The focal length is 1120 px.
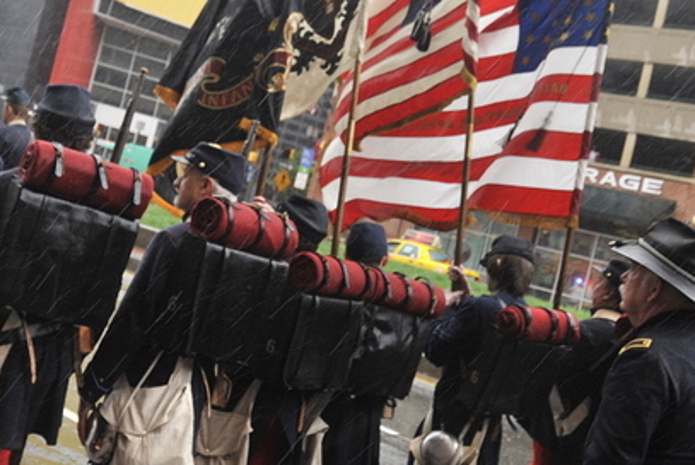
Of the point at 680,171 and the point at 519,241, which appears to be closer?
the point at 519,241

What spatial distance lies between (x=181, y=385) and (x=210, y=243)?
556mm

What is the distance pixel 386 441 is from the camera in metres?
9.04

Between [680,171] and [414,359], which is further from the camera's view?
[680,171]

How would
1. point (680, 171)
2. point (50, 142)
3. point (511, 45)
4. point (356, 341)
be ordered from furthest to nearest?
point (680, 171), point (511, 45), point (356, 341), point (50, 142)

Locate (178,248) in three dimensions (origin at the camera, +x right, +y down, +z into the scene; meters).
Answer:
(-0.66, 0.06, 4.32)

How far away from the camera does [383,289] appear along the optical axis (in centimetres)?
502

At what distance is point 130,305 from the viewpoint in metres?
4.20

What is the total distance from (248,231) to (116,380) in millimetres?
763

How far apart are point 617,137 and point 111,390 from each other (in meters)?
40.3

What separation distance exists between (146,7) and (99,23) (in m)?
1.76

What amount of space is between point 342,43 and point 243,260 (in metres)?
2.82

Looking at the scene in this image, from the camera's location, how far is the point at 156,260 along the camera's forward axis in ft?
14.1

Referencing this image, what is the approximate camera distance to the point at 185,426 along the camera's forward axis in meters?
4.19

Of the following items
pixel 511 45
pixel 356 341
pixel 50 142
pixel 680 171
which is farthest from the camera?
pixel 680 171

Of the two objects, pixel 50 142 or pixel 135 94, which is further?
pixel 135 94

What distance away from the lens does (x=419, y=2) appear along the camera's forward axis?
23.8 feet

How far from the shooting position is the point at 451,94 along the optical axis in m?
6.83

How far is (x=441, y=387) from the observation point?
18.3ft

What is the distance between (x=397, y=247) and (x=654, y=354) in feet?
95.9

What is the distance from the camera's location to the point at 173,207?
5288 mm

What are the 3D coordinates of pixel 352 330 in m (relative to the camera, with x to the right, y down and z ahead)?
(0.02, 0.43, 4.88)

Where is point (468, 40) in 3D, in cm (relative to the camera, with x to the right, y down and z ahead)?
(68, -109, 644)
